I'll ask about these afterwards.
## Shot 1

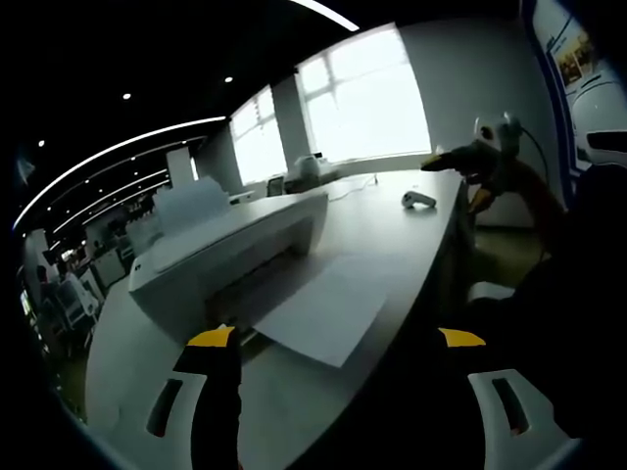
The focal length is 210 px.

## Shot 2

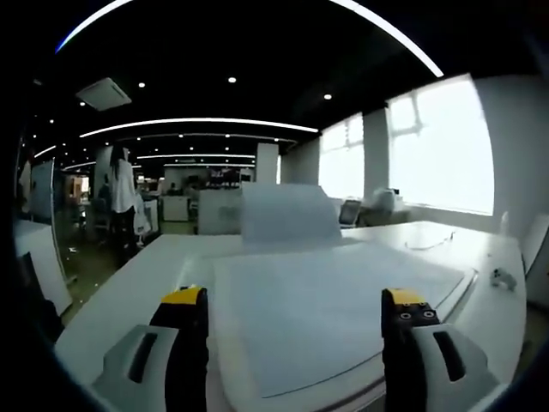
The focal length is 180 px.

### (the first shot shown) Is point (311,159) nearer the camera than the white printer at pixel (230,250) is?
no

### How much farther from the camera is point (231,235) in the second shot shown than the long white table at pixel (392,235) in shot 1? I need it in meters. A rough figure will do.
0.5 m

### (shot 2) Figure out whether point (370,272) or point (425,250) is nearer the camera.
point (370,272)

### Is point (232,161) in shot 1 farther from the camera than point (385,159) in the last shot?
yes

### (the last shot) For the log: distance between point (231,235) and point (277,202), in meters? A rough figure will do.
~0.7 m

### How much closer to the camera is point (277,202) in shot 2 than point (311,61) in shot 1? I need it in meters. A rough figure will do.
1.9 m

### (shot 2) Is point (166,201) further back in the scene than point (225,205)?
yes

